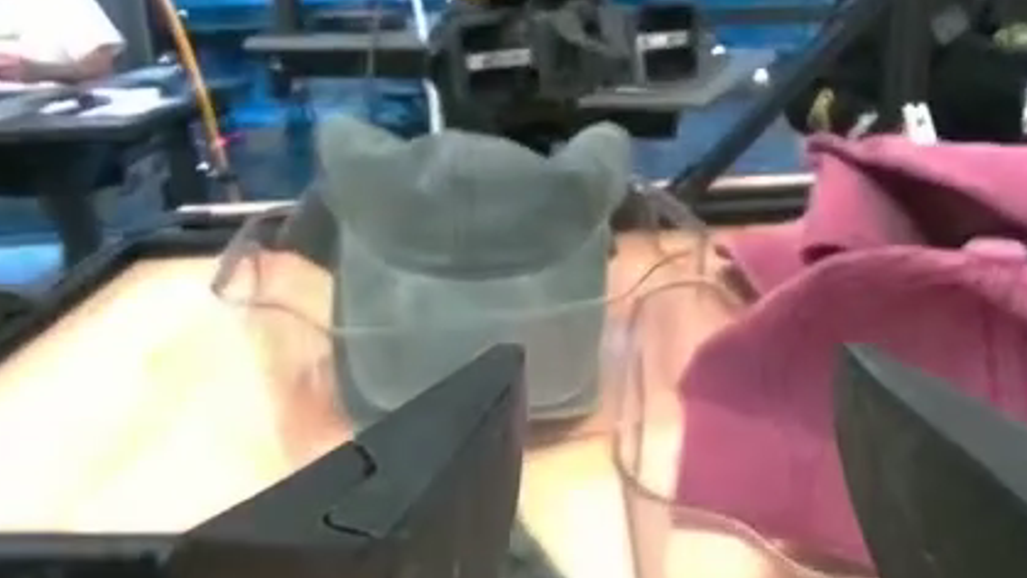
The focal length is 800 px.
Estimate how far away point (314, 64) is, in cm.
117.7
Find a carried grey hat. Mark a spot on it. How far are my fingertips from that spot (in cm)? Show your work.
Where the fingertips would meet: at (688, 382), depth ≈ 11.0 cm
Carried grey hat: at (474, 236), depth ≈ 43.4 cm
Forward = object depth − fingertip depth = 43.4 − 11.0 = 32.4 cm
Right of the fingertips ≈ -8.7 cm
Down from the fingertips ≈ -2.3 cm
Straight-line distance = √(forward² + right² + down²) = √(32.4² + (-8.7)² + (-2.3)²) = 33.6 cm
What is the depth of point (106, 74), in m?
2.143
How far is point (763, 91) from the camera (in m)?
0.791
